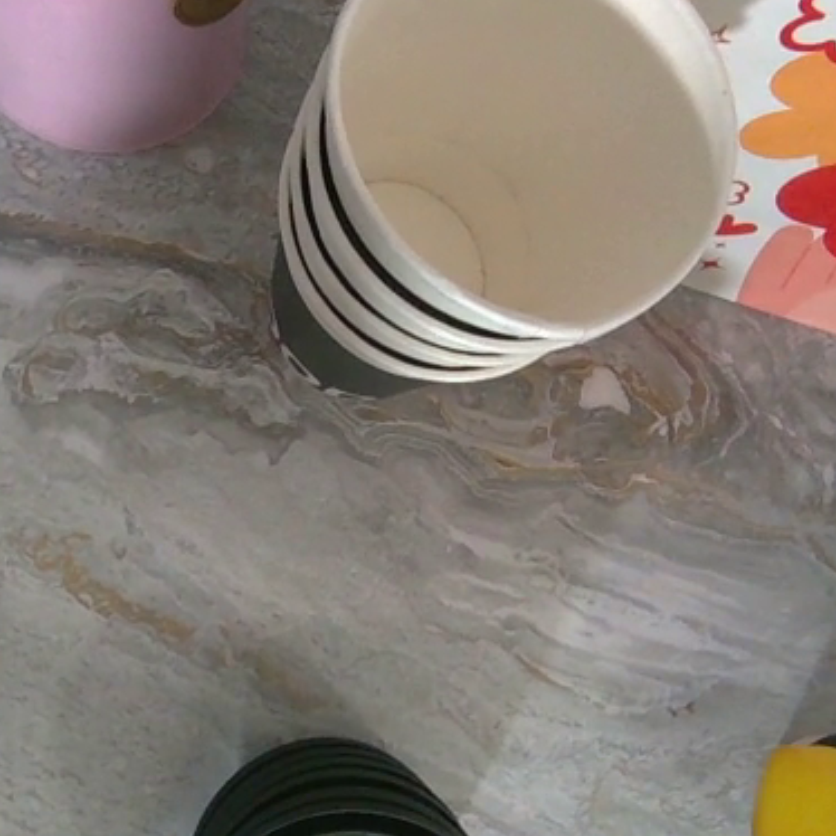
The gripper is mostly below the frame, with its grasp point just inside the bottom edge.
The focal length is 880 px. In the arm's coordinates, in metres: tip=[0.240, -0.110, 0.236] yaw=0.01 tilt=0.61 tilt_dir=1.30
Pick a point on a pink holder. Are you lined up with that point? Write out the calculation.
Pink holder: pixel (99, 25)
Where the gripper would land if lowered vertically: (191, 657)
Offset right in the image: about -0.033 m
Offset up in the image: about 0.179 m
Image right, in the arm's axes = (cos(yaw), sin(yaw)) = (cos(0.01), sin(0.01)) = (1.000, 0.010)
Image up, in the arm's axes = (-sin(yaw), cos(yaw)) = (-0.010, 1.000)
Move = offset right * image right + offset up * image up = -0.033 * (1.000, 0.010) + 0.179 * (-0.010, 1.000) = (-0.035, 0.179) m
Goal = tip + move = (0.240, -0.110) + (-0.035, 0.179) = (0.205, 0.069) m
Length of the move = sqrt((-0.035)^2 + 0.179^2) = 0.182 m
Lined up (within 0.02 m)? 0.182 >= 0.02, so no
